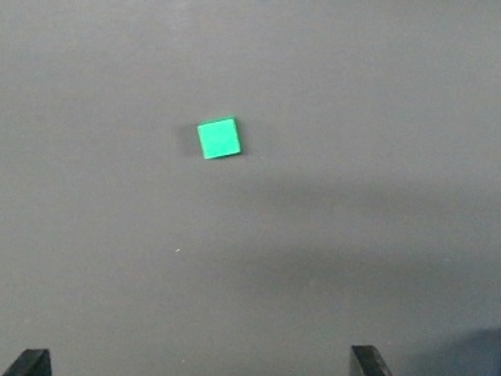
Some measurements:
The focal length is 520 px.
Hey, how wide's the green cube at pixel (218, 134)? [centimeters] Close to 4.1 centimeters.
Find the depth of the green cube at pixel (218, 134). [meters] About 0.540 meters from the camera.
